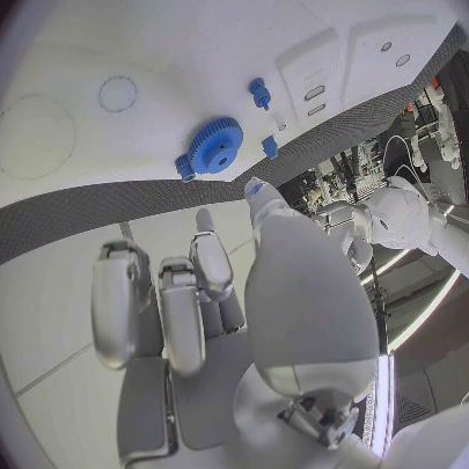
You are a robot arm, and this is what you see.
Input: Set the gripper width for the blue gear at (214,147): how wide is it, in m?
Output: 0.058
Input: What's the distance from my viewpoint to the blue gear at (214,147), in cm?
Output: 14.0
